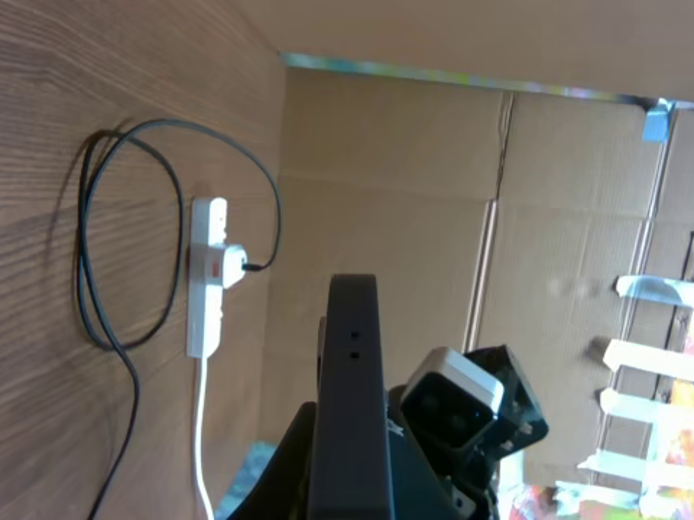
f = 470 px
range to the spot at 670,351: 0.926 m
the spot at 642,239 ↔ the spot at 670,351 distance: 0.241 m
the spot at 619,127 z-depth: 0.872 m
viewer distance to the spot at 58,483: 0.383 m
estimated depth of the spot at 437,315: 0.972 m
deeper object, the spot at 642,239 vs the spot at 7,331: the spot at 642,239
